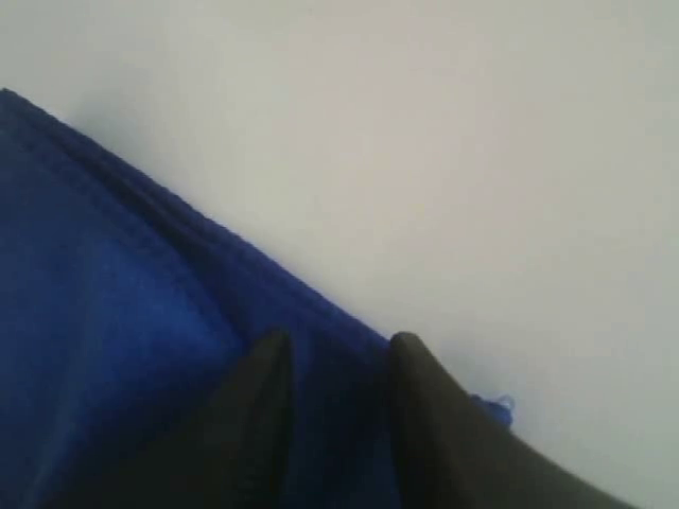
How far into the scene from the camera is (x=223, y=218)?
6.11 inches

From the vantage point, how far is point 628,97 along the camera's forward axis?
0.444ft

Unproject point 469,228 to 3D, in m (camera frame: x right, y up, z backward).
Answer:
(0.034, 0.001, -0.137)

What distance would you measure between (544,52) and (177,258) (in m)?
0.115

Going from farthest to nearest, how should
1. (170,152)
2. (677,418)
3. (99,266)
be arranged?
(170,152) > (99,266) > (677,418)

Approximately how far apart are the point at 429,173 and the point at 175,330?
78 millimetres

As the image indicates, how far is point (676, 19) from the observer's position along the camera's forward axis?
13.7 cm

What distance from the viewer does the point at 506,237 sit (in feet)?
0.440

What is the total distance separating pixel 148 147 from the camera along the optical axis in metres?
0.168

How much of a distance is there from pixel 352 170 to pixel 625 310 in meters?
0.077

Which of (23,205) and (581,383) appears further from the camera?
(23,205)

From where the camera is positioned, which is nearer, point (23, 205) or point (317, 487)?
point (317, 487)

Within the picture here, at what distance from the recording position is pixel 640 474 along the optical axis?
0.377 ft

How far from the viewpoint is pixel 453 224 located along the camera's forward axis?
138 millimetres

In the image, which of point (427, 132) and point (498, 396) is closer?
point (498, 396)

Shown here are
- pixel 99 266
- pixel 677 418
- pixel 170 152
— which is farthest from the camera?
pixel 170 152

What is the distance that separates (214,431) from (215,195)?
9.3cm

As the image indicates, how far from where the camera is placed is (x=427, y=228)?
140 mm

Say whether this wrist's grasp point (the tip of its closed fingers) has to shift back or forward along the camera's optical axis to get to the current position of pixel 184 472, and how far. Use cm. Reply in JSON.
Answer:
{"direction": "back", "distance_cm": 5.5}

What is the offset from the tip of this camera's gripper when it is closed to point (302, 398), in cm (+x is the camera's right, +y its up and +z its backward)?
(-0.8, -0.8, -0.7)

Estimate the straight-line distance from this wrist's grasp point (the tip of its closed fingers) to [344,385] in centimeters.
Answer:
0.8

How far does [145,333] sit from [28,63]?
0.403 feet

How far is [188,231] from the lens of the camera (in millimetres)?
146

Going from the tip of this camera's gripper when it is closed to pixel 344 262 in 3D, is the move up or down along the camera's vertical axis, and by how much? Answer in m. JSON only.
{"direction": "up", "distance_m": 0.023}

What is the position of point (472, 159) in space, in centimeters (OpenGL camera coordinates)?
(3.6, 1.9, -14.1)

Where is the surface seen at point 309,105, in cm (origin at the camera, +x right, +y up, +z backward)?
(-0.9, 3.8, -15.8)

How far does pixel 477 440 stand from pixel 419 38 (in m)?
0.117
